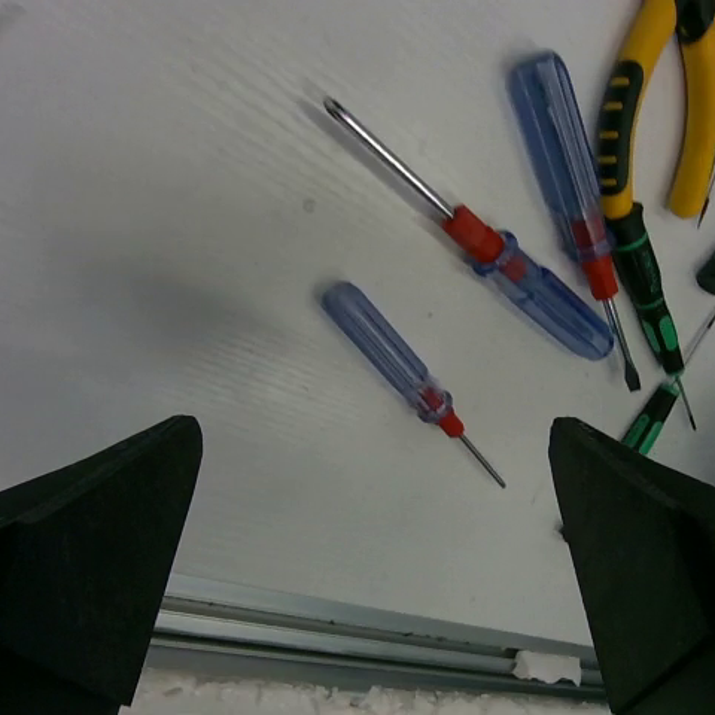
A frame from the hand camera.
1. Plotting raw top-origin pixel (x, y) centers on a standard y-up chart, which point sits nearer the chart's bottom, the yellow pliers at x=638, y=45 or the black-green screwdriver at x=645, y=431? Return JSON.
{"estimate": "the yellow pliers"}
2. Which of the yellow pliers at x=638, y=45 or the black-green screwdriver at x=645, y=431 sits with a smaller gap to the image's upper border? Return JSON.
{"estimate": "the yellow pliers"}
